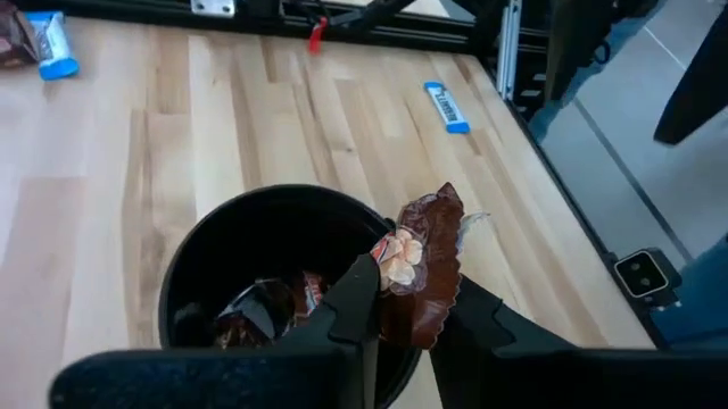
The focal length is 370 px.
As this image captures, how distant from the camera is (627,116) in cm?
252.1

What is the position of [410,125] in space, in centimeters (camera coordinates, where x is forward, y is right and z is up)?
(48.6, 5.6, 10.9)

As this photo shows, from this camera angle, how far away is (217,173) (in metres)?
0.363

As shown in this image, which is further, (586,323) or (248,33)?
(248,33)

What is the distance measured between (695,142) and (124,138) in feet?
11.277

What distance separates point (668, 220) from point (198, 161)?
2471mm

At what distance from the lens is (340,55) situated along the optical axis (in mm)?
527

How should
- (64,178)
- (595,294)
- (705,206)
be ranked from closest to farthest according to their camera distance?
1. (64,178)
2. (595,294)
3. (705,206)

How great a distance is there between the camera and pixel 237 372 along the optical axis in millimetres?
35

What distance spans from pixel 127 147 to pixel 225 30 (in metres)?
0.223

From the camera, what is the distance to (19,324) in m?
0.252

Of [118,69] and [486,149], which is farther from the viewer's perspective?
[486,149]

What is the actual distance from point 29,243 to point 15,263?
0.054ft

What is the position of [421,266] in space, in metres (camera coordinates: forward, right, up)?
(0.086, 0.013, -0.014)

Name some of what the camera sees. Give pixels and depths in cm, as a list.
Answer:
- dark brown candy bar [423,264]: 8.6 cm

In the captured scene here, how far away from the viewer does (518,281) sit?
1.304 ft

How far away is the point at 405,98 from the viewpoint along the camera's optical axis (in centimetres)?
51.5

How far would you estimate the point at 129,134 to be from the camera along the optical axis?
35.8 centimetres
